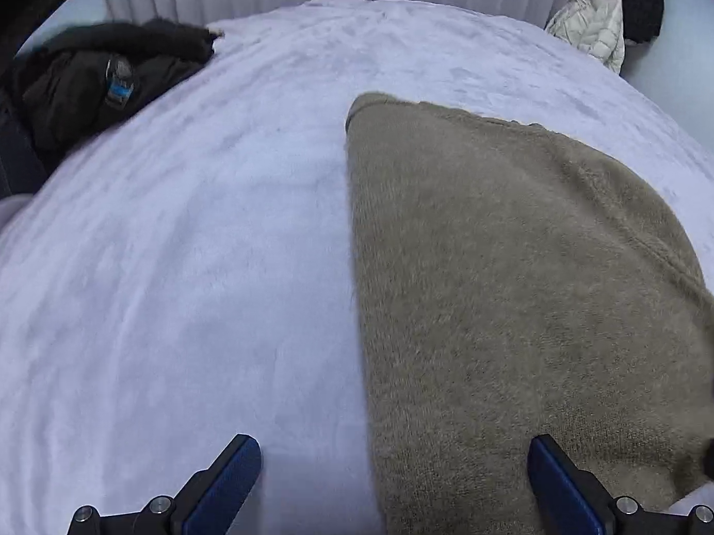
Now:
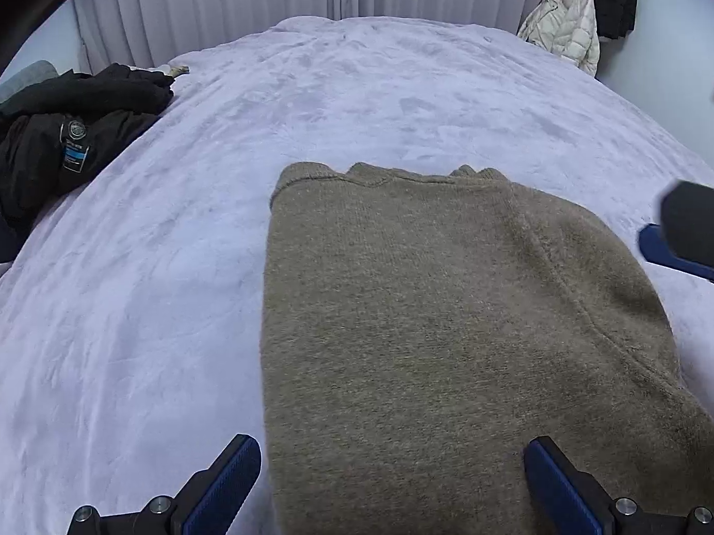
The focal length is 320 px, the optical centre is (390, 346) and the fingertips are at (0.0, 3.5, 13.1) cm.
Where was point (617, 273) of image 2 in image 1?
[648, 206]
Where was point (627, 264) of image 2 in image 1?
[656, 201]
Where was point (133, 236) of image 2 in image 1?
[190, 150]
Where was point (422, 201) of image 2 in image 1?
[483, 135]
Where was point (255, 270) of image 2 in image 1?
[333, 174]
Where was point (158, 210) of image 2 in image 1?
[219, 129]
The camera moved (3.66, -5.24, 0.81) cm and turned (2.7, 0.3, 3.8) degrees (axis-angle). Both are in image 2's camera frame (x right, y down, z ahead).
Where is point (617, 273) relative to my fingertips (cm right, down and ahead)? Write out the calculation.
Same point in image 1: (648, 206)
Lens distortion: too large to triangulate
Depth ~ 14.2 cm
Right of the camera ~ 12.7 cm
Down from the camera ~ -4.1 cm
Offset = (right, down, depth) - fingertips = (12.7, -4.1, 14.2) - (0.0, 3.5, 13.1) = (12.7, -7.6, 1.1) cm
Between the fingers? no
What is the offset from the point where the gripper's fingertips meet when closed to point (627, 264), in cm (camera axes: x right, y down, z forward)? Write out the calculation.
Same point in image 1: (656, 201)
Lens distortion: too large to triangulate
Depth ~ 13.9 cm
Right of the camera ~ 13.3 cm
Down from the camera ~ -4.6 cm
Offset = (right, down, depth) - fingertips = (13.3, -4.6, 13.9) - (0.0, 3.5, 13.1) = (13.3, -8.1, 0.8) cm
Between the fingers? no
